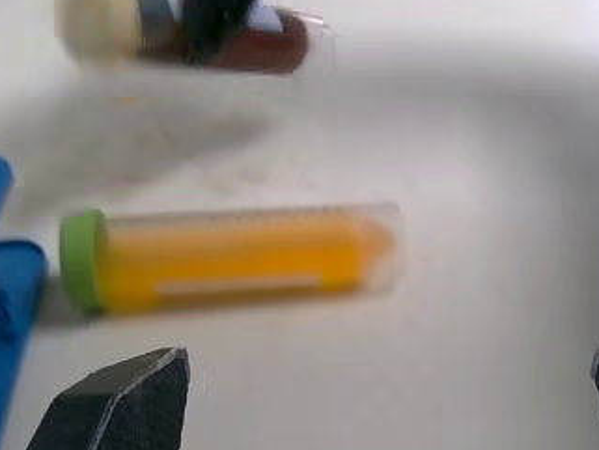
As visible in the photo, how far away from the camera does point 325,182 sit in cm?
32.1

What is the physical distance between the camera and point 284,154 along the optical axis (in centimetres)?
34.1

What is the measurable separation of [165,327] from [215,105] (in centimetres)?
16.3

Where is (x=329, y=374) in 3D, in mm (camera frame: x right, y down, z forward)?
(9, 47, 228)

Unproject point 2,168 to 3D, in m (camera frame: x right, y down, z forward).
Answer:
(-0.100, -0.018, 0.253)

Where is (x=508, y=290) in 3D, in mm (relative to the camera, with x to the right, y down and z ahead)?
(74, 23, 258)

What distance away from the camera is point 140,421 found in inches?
3.23

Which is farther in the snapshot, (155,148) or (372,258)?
(155,148)

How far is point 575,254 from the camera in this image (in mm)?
273

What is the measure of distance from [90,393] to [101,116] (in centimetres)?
31.6

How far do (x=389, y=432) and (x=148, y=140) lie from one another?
0.20m

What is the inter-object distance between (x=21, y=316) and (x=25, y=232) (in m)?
0.06

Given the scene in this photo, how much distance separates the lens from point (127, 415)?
7.8 cm

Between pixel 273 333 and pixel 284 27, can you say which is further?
pixel 284 27

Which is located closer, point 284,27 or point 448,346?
point 448,346

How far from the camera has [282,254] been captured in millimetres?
253

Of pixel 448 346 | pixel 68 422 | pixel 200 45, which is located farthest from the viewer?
pixel 200 45

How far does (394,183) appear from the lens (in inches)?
12.48

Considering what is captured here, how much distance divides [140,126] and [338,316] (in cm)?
16.7

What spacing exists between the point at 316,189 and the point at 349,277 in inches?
2.74

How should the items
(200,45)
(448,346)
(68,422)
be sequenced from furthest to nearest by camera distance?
(200,45) → (448,346) → (68,422)

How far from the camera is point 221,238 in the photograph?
0.838 feet

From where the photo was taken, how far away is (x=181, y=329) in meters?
0.25
